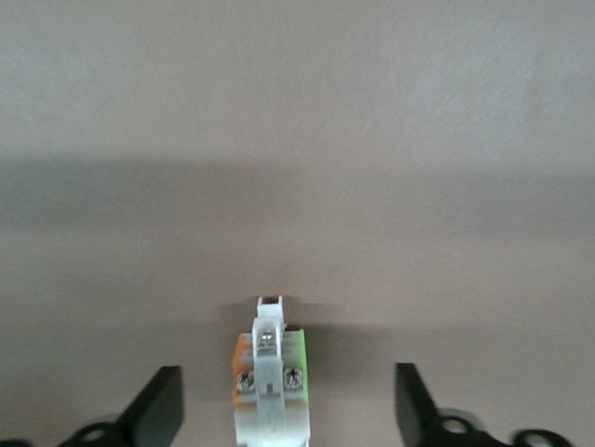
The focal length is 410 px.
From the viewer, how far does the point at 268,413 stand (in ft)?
0.531

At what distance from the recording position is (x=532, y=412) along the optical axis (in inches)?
7.99

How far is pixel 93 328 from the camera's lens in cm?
18.8

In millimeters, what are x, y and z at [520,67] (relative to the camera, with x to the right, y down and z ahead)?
(94, -65, 166)

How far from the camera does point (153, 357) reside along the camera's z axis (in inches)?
7.55

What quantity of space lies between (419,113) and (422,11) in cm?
4.0

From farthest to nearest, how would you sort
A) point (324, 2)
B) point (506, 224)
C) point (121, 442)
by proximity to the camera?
point (506, 224), point (324, 2), point (121, 442)

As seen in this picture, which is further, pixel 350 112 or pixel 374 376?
pixel 374 376

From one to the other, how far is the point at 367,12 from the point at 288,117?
0.052 meters

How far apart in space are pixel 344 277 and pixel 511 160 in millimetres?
90

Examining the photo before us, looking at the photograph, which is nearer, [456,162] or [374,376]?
[456,162]

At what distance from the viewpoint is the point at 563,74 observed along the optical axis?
0.167 metres

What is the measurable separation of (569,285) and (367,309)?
0.322 feet

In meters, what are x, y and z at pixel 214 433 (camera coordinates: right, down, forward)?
(-0.041, 0.104, 0.202)

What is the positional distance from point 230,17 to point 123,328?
14.1 centimetres

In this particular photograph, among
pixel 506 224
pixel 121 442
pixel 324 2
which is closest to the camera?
pixel 121 442

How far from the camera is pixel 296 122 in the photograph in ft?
0.556

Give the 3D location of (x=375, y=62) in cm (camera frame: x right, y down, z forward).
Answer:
(3.2, -6.6, 16.5)

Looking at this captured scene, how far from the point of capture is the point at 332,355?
19.4 centimetres

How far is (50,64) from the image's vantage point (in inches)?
6.41

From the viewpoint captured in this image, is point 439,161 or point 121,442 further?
point 439,161

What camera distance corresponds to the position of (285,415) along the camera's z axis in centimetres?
16.4

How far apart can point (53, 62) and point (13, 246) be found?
0.079 meters
